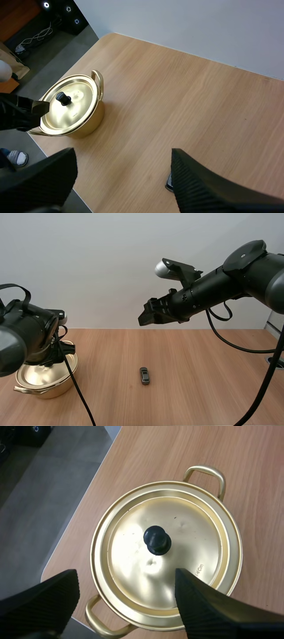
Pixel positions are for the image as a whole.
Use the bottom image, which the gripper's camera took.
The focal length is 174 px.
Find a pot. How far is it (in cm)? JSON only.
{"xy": [98, 559], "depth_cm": 20.8}
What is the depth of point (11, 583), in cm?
122.9
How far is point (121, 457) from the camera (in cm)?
36.5
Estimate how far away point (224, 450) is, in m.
0.30
